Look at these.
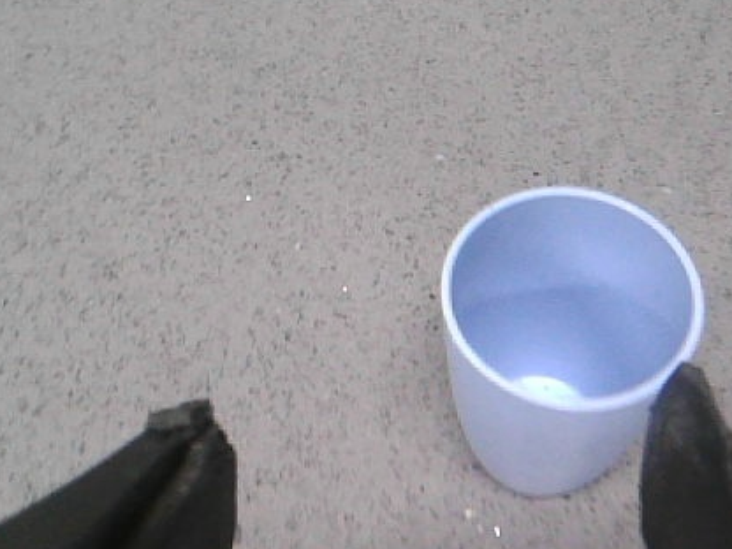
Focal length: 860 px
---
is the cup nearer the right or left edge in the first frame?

right

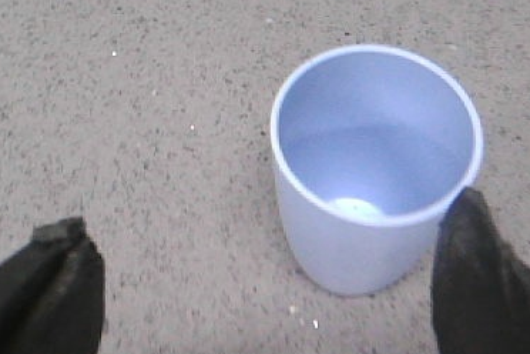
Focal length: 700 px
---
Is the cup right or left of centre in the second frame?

right

